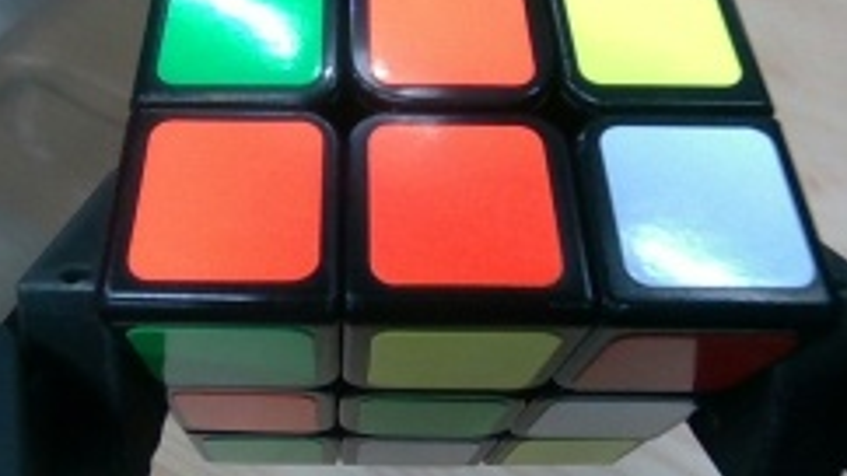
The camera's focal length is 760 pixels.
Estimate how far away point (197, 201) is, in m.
0.067
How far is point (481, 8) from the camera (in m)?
0.078
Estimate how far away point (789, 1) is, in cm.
35.5
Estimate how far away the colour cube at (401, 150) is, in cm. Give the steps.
True size ≈ 6.1 cm
Opposite edges: (124, 150), (785, 150)
Apparent size = 785 - 124 = 661 px
Depth = focal length × true size / apparent size = 760 × 6.1 / 661 = 7.0 cm
